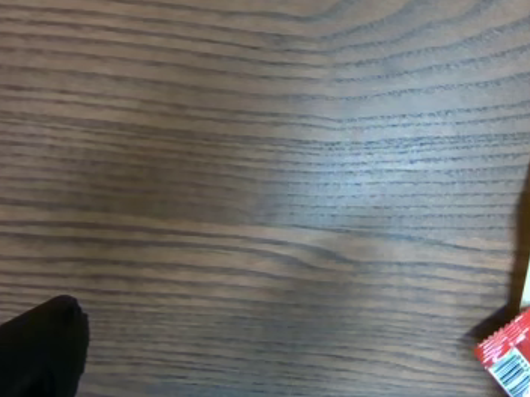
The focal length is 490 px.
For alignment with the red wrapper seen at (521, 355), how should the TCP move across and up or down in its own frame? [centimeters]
8.1 centimetres to the right / 10.1 centimetres down
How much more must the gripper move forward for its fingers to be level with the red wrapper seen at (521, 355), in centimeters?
8.1 centimetres
